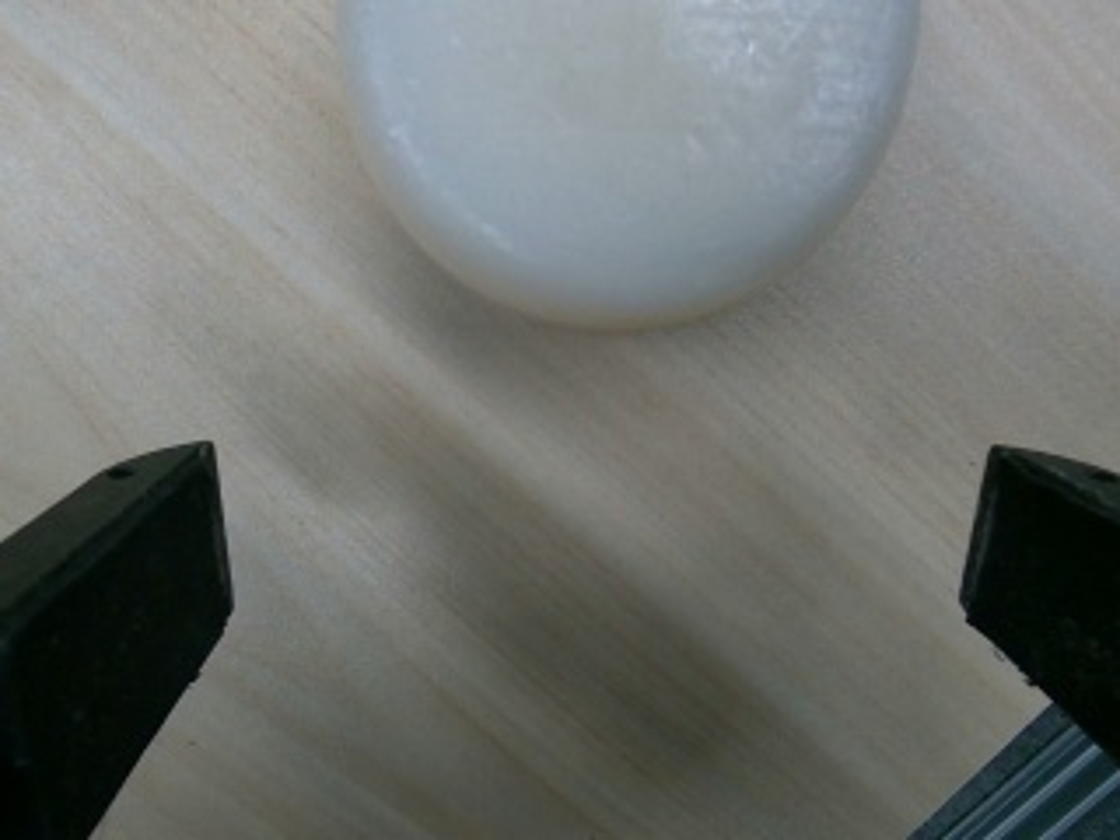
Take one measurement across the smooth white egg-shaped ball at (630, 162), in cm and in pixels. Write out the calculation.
Physical size ≈ 5.6 cm
Endpoints: (365, 162), (876, 162)
Size in pixels = 876 - 365 = 511 px
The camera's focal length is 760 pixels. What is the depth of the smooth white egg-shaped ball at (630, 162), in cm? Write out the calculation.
Depth = focal length × physical size / size in pixels = 760 × 5.6 / 511 = 8.3 cm
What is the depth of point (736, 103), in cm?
8.0
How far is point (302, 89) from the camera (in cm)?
11.9
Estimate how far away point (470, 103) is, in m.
0.08
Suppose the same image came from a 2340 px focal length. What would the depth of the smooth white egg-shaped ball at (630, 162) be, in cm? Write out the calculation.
Depth = focal length × physical size / size in pixels = 2340 × 5.6 / 511 = 25.6 cm
